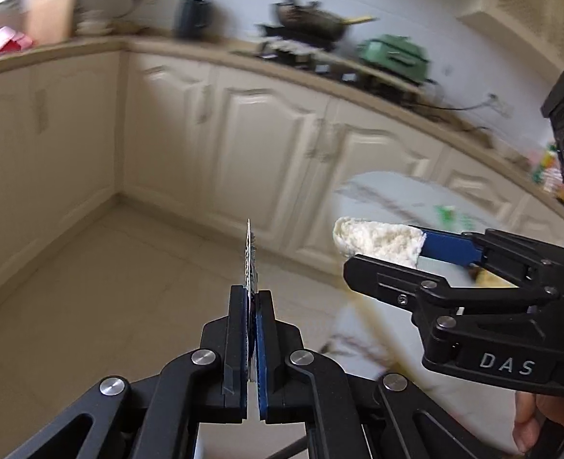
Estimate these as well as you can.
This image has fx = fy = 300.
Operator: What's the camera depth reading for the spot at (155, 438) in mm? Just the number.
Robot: 43
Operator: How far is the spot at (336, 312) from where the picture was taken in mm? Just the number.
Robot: 1104
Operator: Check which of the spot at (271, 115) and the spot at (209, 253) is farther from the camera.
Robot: spot at (209, 253)
